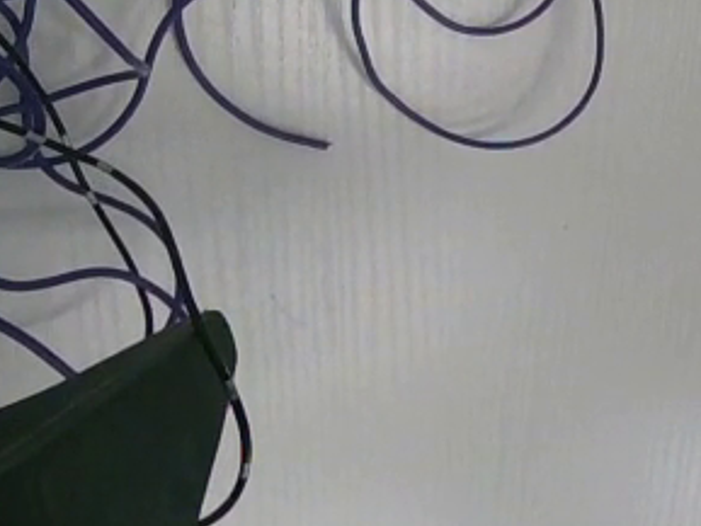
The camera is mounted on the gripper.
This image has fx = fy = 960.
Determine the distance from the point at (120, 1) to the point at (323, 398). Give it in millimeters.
Around 111 millimeters.
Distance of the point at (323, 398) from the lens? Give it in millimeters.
Around 254 millimeters.
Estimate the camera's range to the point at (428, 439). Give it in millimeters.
Around 270 millimeters.
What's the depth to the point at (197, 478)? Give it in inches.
Around 5.5 inches.
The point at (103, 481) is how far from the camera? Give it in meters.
Around 0.111 meters.
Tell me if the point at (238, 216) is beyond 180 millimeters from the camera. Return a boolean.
True
